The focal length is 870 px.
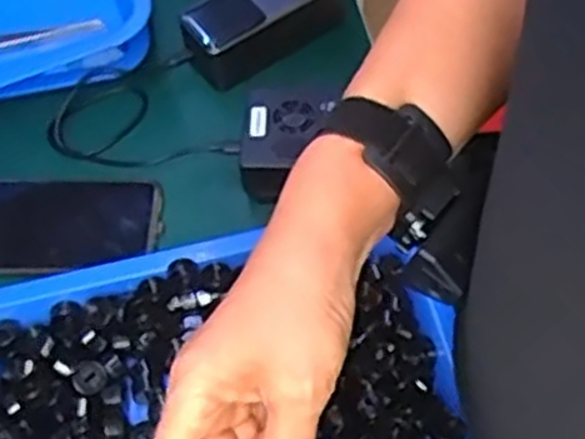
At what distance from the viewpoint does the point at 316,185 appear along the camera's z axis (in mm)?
379

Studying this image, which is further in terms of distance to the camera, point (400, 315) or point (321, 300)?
point (400, 315)

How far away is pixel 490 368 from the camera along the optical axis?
0.360 m

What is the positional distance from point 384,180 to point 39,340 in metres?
0.299

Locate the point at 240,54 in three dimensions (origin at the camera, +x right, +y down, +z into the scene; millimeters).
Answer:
(-40, -130, 687)

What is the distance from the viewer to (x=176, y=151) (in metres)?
0.660

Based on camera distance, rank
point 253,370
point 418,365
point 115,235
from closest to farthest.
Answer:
point 253,370 → point 418,365 → point 115,235

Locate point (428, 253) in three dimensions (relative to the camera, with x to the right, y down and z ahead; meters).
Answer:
(0.062, 0.015, 0.393)

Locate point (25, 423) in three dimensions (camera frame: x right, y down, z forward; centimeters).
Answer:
(-15.8, 12.1, 53.2)

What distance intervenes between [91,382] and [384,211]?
10.31 inches

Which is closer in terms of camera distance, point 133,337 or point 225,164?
point 133,337

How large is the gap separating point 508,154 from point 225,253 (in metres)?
0.286

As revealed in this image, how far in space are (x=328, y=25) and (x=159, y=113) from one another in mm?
159

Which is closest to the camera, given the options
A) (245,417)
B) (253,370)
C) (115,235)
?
(253,370)

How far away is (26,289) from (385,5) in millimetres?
1236

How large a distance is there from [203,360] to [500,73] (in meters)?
0.186

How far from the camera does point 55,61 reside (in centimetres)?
65.1

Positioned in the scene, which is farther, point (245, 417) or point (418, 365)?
point (418, 365)

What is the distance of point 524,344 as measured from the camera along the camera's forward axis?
1.065 ft

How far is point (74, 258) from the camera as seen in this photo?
24.54 inches

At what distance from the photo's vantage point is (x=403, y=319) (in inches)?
22.97

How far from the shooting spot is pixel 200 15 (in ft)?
2.258

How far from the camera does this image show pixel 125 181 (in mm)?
657
